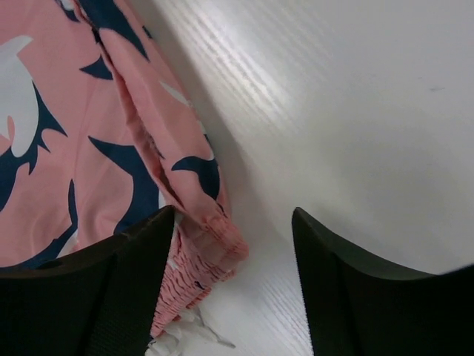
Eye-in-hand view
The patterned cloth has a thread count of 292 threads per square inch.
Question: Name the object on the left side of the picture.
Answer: a pink cloth with dark blue shapes

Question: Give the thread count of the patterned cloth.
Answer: The patterned cloth has a thread count of 292 threads per square inch.

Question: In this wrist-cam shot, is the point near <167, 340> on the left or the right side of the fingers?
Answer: Left.

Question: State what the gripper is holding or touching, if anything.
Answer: it seems to be touching the patterned fabric

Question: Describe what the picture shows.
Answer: Two dark gripper fingers are over a pale surface, with the left one at a pink cloth patterned with dark blue shapes.

